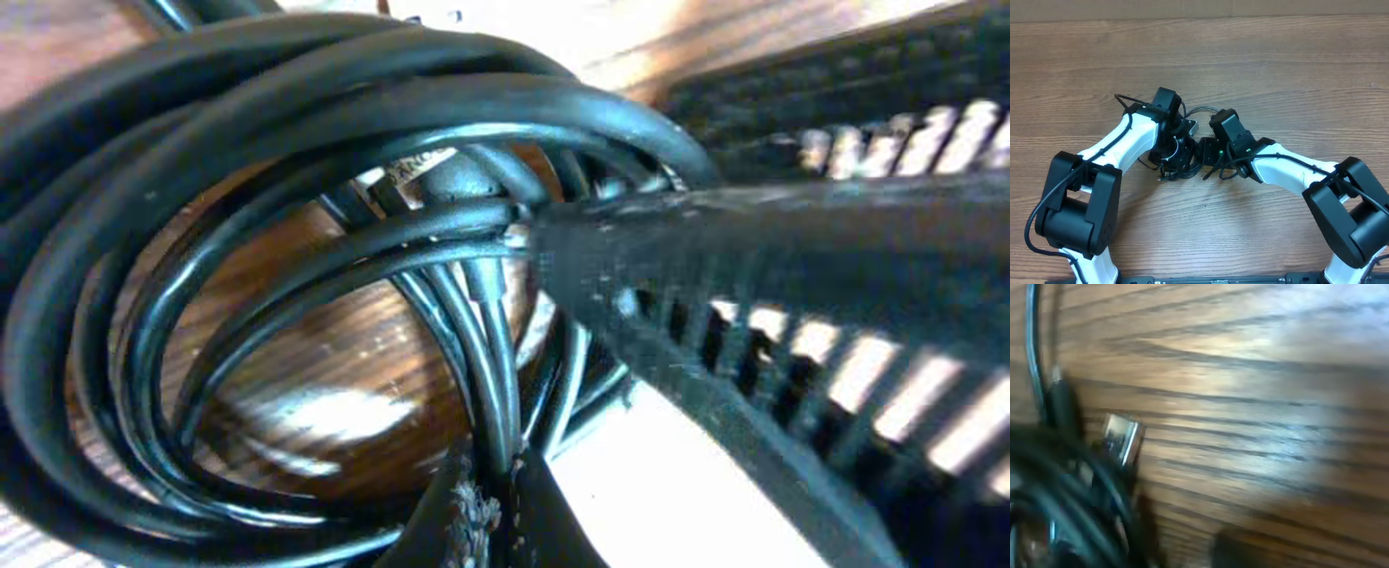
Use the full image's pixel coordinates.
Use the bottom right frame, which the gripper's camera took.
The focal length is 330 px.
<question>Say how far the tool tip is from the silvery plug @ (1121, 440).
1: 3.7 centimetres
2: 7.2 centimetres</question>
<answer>1</answer>
